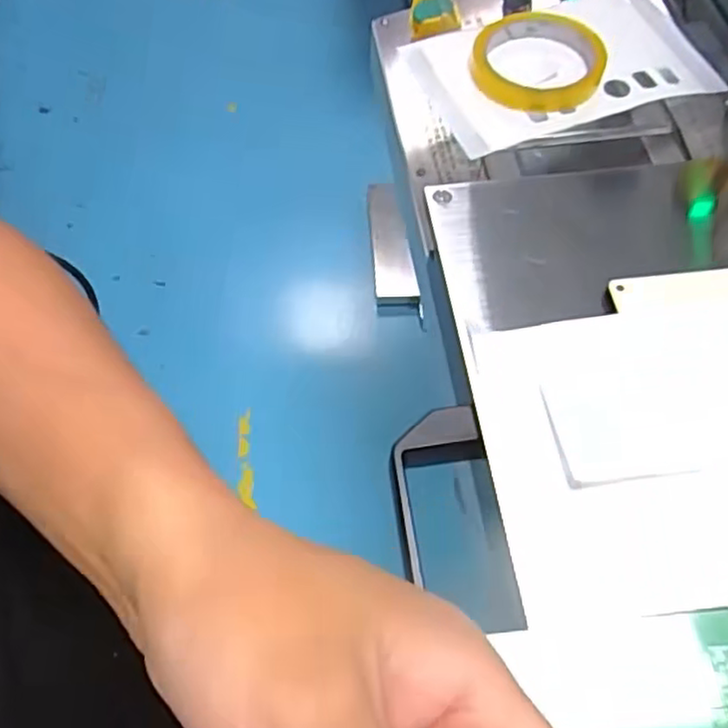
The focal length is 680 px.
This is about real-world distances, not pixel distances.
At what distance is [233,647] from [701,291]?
26.0cm

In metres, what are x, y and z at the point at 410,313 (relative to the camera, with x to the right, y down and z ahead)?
(0.116, -0.127, 1.712)

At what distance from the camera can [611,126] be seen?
495mm

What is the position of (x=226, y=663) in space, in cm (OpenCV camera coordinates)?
(-3.0, 6.4, 14.8)

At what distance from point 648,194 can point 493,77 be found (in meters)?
0.24

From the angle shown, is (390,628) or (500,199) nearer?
(390,628)

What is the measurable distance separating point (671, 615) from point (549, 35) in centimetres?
45.2

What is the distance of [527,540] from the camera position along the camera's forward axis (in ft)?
0.90

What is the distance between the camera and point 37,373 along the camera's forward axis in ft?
0.75

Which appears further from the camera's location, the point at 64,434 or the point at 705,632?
the point at 705,632

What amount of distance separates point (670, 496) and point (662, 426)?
0.096ft

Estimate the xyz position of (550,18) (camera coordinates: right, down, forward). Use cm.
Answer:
(14.6, -27.1, 53.7)

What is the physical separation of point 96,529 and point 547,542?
0.554 ft

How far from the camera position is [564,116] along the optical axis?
488 mm

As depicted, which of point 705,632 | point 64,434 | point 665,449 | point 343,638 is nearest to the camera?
point 343,638

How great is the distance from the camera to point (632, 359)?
296 millimetres

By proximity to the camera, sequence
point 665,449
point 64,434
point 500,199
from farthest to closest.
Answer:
point 500,199
point 665,449
point 64,434

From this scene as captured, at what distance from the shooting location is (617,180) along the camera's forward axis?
2.204 ft

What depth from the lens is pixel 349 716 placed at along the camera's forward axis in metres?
0.14

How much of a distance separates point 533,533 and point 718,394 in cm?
9.9

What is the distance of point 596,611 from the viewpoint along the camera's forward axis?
260 millimetres

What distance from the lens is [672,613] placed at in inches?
9.93

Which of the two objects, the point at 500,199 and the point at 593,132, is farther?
the point at 500,199
